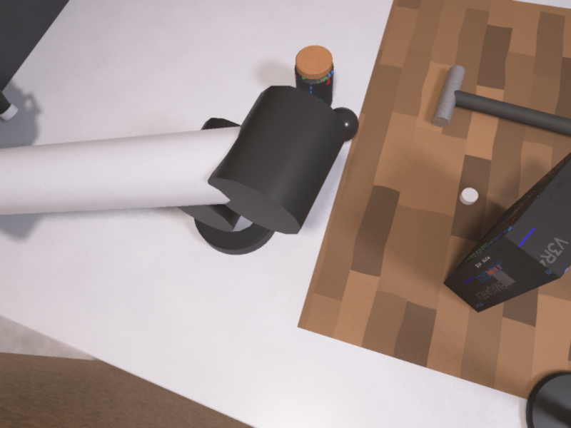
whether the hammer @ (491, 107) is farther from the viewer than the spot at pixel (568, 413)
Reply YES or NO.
YES

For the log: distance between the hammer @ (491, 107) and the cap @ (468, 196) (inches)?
6.4

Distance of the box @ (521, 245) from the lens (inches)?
15.1

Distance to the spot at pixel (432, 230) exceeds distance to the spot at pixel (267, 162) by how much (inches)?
10.6

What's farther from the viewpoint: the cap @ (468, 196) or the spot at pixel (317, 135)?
cap @ (468, 196)

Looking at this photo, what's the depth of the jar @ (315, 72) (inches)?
24.1

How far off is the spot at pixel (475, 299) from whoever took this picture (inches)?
21.2

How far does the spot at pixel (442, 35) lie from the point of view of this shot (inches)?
29.5

